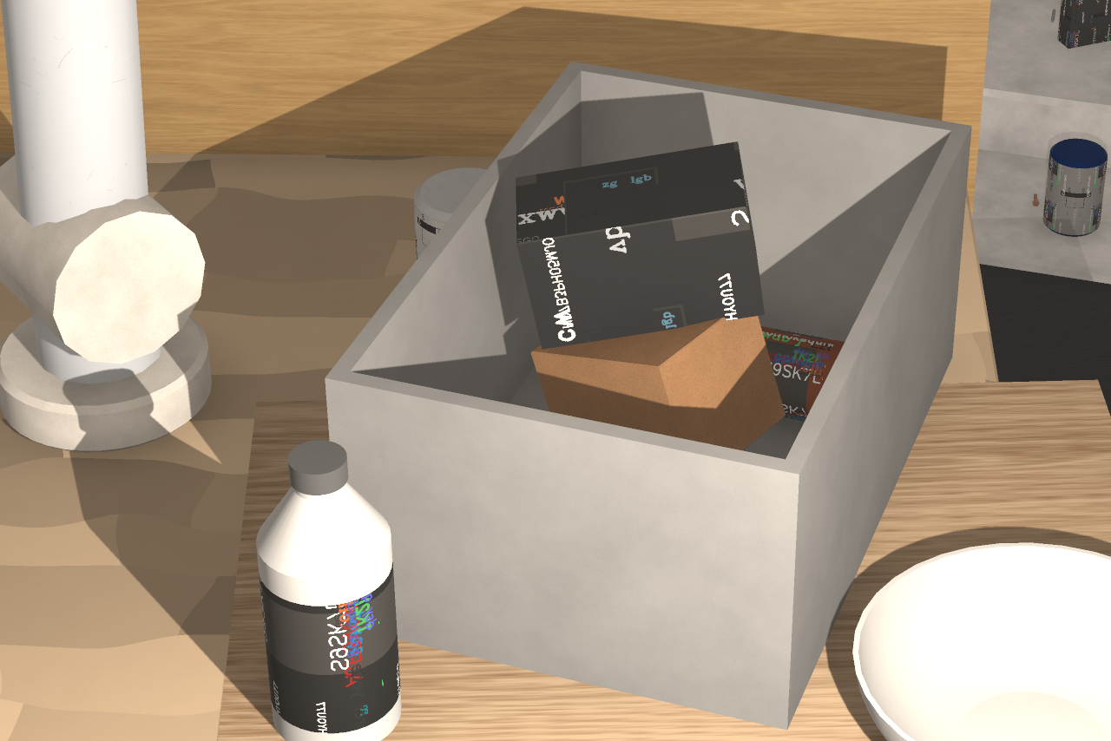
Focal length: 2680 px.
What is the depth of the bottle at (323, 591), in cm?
137.0
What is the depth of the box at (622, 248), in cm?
151.8
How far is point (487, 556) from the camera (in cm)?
144.3
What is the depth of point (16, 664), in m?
1.488
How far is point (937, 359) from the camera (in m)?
1.675
